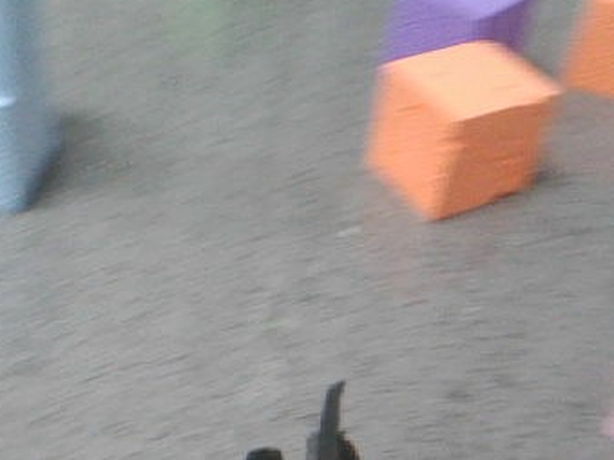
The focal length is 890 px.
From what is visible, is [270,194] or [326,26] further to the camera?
[326,26]

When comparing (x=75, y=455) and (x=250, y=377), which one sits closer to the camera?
(x=75, y=455)

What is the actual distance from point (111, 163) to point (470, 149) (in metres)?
0.185

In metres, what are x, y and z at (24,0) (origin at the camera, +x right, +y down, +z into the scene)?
(-0.128, -0.103, 0.408)

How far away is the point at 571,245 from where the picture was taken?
446mm

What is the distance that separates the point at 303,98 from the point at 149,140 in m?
0.100

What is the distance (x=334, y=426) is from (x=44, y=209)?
0.351 meters

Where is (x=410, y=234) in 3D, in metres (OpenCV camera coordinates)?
(0.051, 0.002, 0.442)

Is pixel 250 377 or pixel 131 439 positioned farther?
pixel 250 377

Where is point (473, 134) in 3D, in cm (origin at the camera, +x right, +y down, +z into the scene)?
(7.9, -4.5, 42.6)

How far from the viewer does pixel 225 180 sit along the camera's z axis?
0.466m

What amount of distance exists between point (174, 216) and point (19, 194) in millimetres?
75

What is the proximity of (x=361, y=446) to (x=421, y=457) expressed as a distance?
0.075 feet

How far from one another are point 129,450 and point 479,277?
18.3 centimetres

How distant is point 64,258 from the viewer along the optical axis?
0.411 metres

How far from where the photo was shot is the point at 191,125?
1.650 feet

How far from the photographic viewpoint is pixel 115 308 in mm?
388

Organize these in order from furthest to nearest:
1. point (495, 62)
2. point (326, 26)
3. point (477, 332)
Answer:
point (326, 26)
point (495, 62)
point (477, 332)

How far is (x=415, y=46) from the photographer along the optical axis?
1.750 feet

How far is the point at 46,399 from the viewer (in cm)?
34.6

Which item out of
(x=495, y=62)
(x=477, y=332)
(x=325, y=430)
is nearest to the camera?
(x=325, y=430)

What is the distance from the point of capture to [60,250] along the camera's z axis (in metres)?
0.414

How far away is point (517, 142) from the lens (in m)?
0.449
